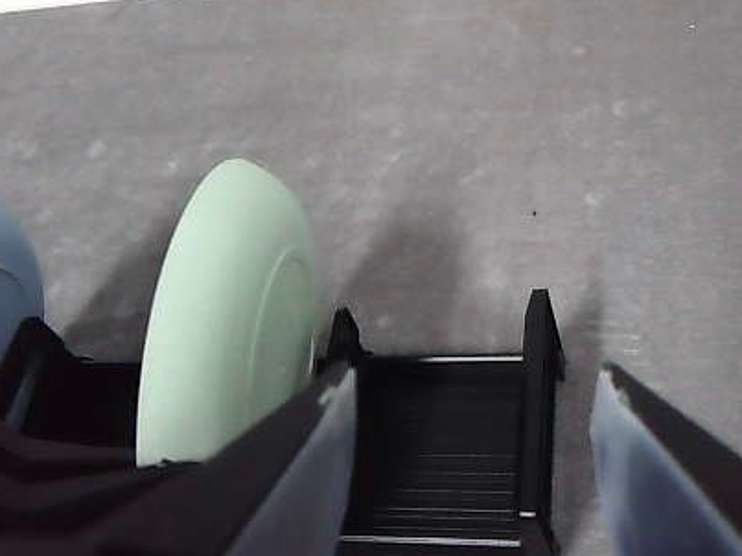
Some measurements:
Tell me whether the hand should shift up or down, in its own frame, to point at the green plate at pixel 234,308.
Down

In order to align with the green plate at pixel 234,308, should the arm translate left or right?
Left

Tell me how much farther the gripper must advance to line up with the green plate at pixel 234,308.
20.2 cm

